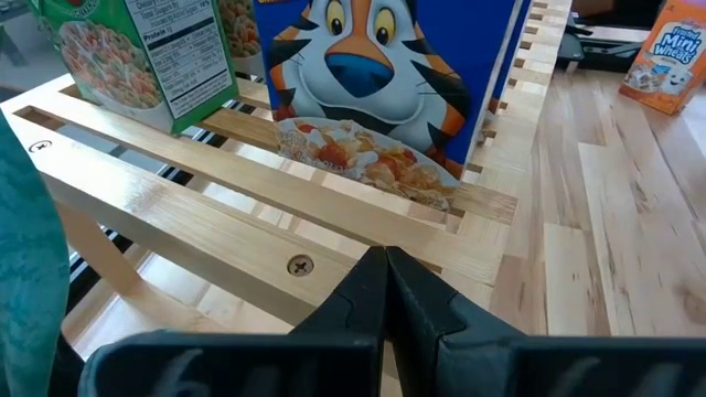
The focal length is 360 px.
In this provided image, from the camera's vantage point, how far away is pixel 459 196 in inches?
5.27

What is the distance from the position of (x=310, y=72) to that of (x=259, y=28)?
0.02m

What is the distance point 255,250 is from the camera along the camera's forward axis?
118 mm

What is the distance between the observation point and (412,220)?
0.414 feet

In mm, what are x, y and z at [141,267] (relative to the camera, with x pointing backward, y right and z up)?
(-315, -190, -59)

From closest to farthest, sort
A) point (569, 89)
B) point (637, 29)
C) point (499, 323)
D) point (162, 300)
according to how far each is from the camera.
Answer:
point (499, 323) < point (162, 300) < point (569, 89) < point (637, 29)

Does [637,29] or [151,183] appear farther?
[637,29]

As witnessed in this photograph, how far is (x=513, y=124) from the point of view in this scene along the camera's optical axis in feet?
0.55

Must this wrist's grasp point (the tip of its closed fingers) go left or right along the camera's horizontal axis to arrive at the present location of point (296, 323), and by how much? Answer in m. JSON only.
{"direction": "left", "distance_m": 0.030}

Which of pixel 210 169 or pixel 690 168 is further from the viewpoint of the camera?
pixel 690 168

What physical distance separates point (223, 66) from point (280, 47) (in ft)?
0.23

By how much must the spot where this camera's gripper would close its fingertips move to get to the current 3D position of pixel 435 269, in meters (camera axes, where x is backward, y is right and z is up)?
(-0.005, 0.016, -0.003)

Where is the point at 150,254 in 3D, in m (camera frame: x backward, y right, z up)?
(-0.326, -0.188, -0.049)

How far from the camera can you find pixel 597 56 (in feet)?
1.76

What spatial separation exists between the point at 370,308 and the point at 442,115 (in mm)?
61

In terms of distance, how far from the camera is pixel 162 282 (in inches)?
11.97

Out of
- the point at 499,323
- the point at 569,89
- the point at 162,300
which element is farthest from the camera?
the point at 569,89

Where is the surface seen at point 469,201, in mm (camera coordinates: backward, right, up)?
(-132, 42, 0)

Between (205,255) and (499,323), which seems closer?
(499,323)

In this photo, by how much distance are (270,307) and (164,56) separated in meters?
0.10

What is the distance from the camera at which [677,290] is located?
0.29 m

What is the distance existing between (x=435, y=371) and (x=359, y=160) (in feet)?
0.26

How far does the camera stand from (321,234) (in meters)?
0.34

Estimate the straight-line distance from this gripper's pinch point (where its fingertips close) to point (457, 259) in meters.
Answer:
0.02

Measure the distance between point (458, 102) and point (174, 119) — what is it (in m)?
0.12

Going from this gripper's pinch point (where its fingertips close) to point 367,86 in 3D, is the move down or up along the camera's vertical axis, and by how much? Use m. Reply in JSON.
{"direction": "up", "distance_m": 0.053}

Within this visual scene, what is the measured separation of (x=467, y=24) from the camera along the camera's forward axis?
8.4 centimetres
